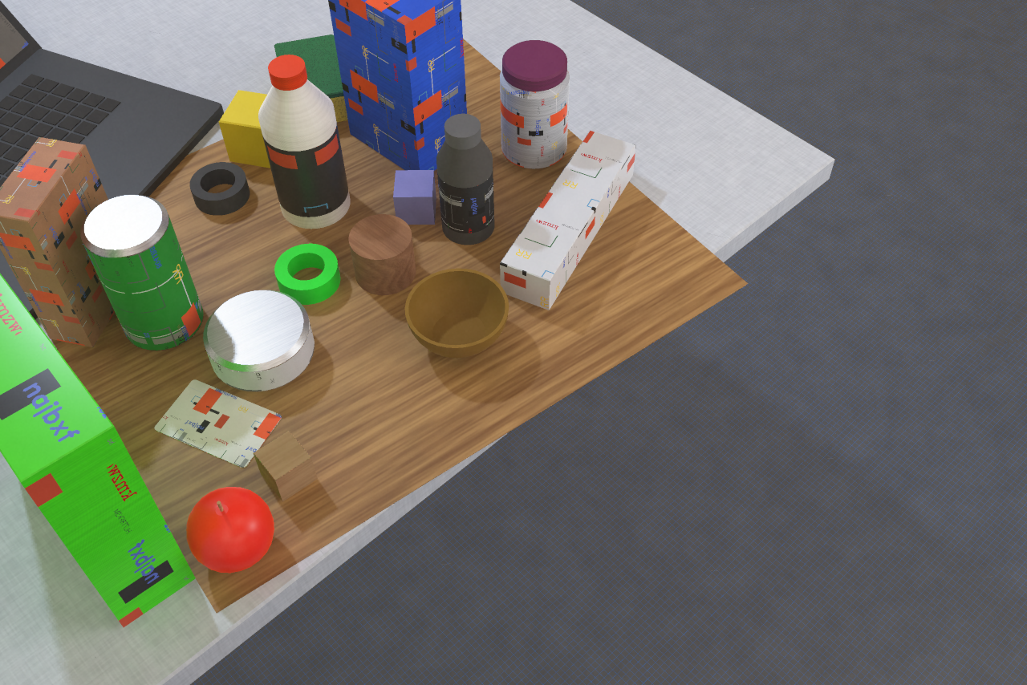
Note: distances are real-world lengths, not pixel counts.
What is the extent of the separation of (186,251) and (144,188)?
3.37 inches

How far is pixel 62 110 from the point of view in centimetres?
107.4

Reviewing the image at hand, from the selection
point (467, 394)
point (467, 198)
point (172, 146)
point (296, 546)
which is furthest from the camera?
point (172, 146)

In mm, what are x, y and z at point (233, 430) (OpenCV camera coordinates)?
(-220, 69, 852)

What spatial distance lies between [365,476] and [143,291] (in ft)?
0.738

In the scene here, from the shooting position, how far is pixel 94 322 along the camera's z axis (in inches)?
35.39

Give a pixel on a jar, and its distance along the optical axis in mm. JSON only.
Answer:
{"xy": [534, 103], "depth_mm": 965}

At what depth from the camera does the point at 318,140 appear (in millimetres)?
914

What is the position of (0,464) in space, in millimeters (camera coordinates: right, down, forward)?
(-395, 94, 836)

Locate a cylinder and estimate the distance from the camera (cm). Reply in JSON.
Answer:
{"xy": [383, 254], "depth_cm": 90.6}

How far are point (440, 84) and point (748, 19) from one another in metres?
1.620

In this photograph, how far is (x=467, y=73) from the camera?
1124 millimetres

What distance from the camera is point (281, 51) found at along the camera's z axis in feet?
3.573

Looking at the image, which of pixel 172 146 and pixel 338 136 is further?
pixel 172 146

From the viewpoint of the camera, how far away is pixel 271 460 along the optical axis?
2.622 ft

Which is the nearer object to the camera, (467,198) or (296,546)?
(296,546)

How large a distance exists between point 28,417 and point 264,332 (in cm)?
26.2

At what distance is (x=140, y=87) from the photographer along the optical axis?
109.7cm

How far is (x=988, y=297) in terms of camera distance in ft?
6.220
